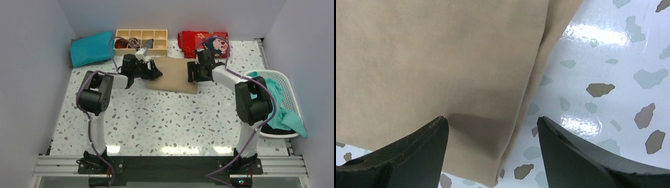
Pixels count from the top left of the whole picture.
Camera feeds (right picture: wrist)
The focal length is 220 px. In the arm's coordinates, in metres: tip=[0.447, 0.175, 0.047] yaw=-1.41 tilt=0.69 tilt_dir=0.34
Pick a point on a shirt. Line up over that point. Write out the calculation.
Shirt: at (422, 40)
Going straight down, the gripper lands at: (492, 121)
Gap right in the picture ≈ -0.047 m
Gap up in the picture ≈ 0.053 m
Picture right, in the arm's axes = (cos(yaw), sin(yaw)) = (cos(-1.41), sin(-1.41)) = (0.160, -0.987)
Picture up, in the arm's axes = (-sin(yaw), cos(yaw)) = (0.987, 0.160)
Move = gap right * picture right + gap up * picture up = -0.047 * (0.160, -0.987) + 0.053 * (0.987, 0.160) = (0.045, 0.055) m
Target = tip + move = (0.447, 0.175) + (0.045, 0.055) = (0.492, 0.230) m
Distance to move = sqrt(0.045^2 + 0.055^2) = 0.071 m
Lined up before moving (within 0.02 m)? 0.071 >= 0.02, so no
